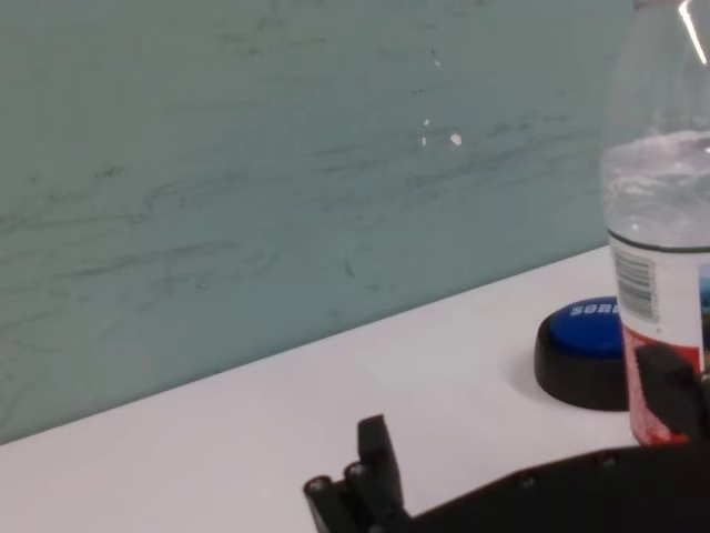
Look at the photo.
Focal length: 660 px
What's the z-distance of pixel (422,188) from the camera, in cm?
About 51cm
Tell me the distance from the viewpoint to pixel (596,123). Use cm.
About 55cm
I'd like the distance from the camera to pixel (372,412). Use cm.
About 40cm
